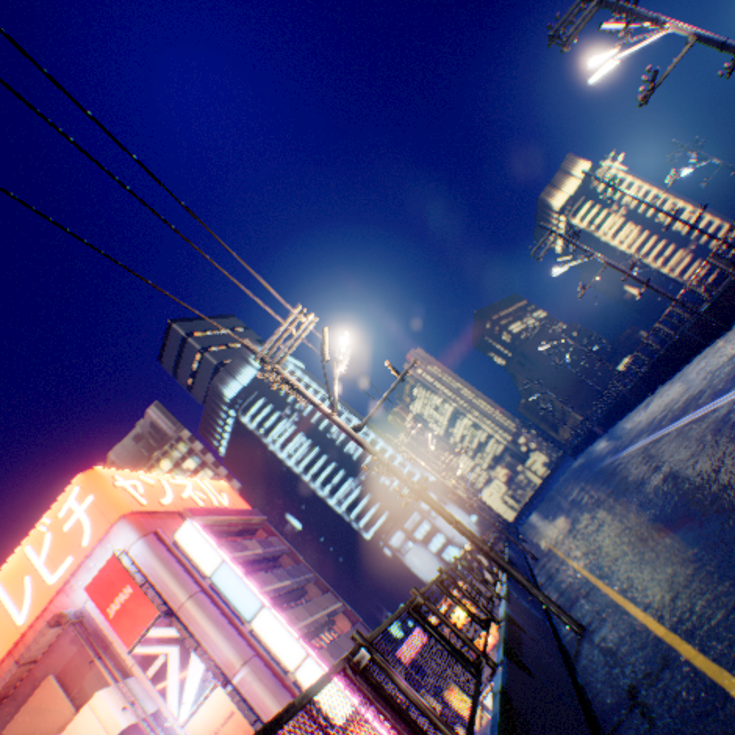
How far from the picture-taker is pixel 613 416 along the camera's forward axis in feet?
148

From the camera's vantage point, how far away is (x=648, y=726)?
491cm

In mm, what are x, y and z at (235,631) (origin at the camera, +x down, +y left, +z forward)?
(13808, 6890, 25314)

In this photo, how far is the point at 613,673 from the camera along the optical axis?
657 centimetres

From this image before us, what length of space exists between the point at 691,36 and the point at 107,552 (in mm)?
33027

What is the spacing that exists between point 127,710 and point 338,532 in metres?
56.1

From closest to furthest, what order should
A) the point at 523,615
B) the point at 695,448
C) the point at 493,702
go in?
the point at 493,702 < the point at 523,615 < the point at 695,448

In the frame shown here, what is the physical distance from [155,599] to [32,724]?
828cm

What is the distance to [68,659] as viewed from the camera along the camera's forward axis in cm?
2650

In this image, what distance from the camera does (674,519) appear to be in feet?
30.0

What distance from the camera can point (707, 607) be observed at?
5.63 meters

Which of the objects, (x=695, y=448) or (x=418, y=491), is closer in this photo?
(x=418, y=491)

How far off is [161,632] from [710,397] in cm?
2597

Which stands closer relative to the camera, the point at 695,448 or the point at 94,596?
the point at 695,448

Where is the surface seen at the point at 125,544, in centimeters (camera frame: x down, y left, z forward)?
(1004, 1353, 2751)

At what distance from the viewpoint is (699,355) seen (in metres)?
25.1

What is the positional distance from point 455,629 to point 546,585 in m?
12.2

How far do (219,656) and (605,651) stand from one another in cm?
2273

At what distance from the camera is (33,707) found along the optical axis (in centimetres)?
2475

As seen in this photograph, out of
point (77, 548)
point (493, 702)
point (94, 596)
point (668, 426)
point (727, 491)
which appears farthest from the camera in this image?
point (77, 548)

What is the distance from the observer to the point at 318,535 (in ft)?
257

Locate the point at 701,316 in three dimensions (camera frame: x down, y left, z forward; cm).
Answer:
(-218, -1498, 2259)

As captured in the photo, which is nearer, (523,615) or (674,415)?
(523,615)
